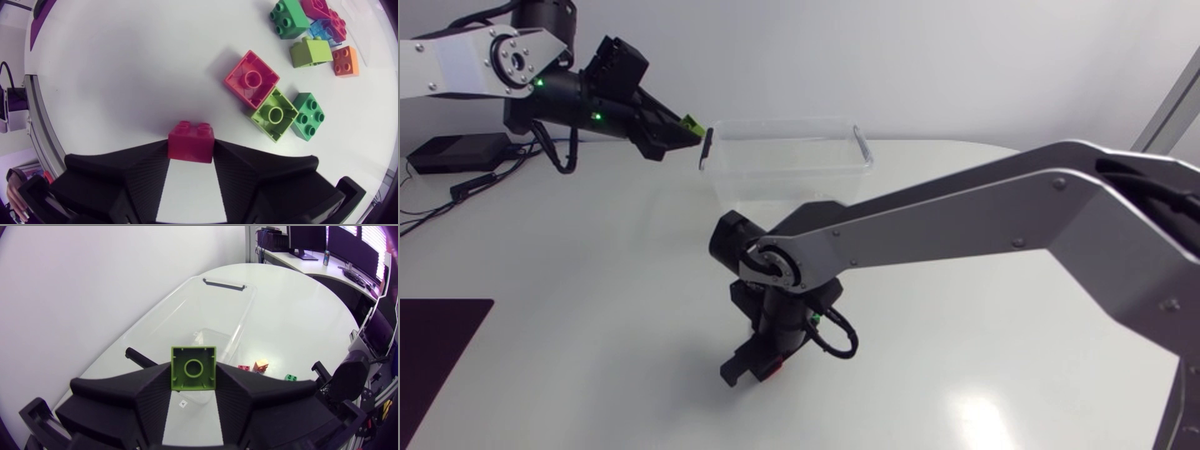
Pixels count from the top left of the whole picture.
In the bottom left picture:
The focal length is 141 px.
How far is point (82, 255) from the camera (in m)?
0.30
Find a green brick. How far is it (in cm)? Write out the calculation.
Position in the image: (194, 369)
Edges: (193, 346), (193, 390)
Size in the image = 390 - 346 = 44 px
True size ≈ 3.2 cm
Depth = focal length · true size / size in the image = 141 · 3.2 / 44 = 10.3 cm
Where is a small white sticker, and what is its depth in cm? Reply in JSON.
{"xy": [183, 404], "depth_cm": 30.5}
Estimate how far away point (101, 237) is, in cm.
32.3
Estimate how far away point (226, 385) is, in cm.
6.9
